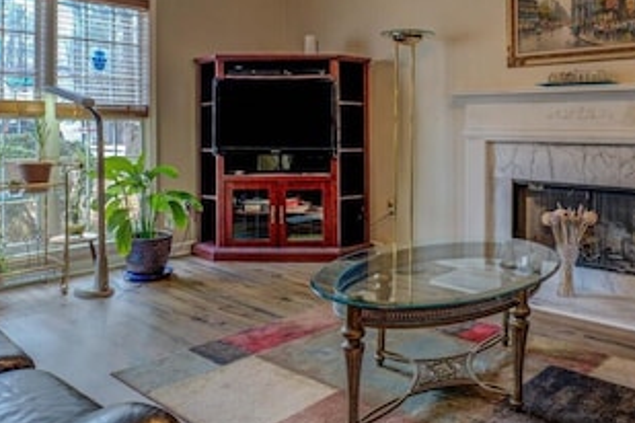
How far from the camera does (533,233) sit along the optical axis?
13.1 ft

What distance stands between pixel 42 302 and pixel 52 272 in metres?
0.62

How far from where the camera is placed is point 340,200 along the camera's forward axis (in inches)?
192

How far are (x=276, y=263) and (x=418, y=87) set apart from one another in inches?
70.7

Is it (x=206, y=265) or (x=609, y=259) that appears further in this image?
(x=206, y=265)

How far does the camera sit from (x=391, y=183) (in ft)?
16.2

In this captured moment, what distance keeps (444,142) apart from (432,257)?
175cm

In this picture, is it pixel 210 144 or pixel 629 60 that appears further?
pixel 210 144

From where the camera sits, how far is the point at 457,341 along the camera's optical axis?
293 centimetres

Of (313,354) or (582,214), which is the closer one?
(313,354)

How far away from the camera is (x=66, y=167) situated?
4.15 metres

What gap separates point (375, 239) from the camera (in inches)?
201

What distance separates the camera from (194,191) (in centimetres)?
518

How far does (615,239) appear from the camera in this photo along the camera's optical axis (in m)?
3.58

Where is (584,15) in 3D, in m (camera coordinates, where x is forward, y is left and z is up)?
(3.53, -1.73, 1.26)

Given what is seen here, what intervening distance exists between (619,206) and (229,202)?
2933mm

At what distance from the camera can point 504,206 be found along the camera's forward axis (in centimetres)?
405

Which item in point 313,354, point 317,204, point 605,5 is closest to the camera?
point 313,354

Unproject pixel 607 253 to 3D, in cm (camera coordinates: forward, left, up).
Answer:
(362, -185, -26)

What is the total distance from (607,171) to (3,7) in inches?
162

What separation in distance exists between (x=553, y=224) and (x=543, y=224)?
25 centimetres

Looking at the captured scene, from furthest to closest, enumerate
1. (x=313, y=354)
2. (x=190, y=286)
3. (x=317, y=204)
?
(x=317, y=204) → (x=190, y=286) → (x=313, y=354)

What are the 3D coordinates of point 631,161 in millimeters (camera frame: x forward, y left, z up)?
(3401, -1920, 308)
